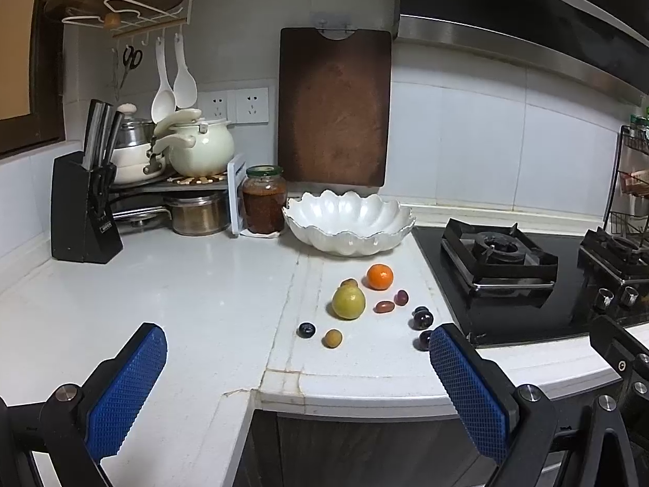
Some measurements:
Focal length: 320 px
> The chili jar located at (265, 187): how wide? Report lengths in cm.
9.6 cm
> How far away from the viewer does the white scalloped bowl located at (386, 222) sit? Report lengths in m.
0.745 m
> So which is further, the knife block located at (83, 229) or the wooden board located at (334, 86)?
the wooden board
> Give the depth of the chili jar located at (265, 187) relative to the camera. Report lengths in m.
0.691 m
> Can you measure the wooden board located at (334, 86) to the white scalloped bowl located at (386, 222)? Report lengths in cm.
35.1 cm
